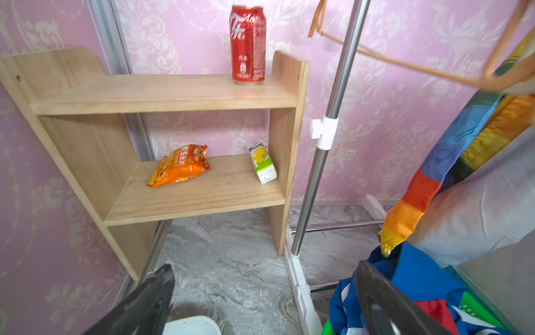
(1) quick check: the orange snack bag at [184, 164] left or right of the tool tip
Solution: left
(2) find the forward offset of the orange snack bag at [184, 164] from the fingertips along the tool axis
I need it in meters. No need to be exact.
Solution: 0.33 meters
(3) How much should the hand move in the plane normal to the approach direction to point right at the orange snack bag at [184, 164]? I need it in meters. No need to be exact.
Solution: left by 0.19 meters and down by 0.11 meters
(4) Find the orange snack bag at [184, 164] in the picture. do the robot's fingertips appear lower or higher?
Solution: lower
